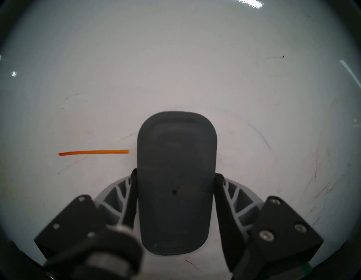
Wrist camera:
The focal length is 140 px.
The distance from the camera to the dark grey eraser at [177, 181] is 0.098m.
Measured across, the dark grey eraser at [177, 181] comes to 0.057m.
